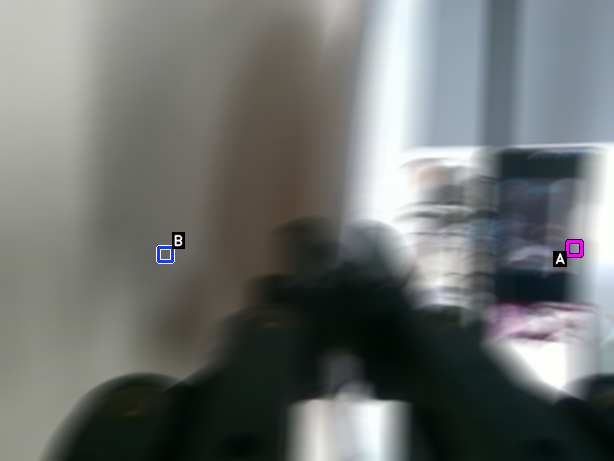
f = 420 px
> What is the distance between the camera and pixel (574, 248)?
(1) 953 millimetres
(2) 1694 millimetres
2
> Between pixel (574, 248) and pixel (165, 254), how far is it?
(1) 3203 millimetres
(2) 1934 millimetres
2
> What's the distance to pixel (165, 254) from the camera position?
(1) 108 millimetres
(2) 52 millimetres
1
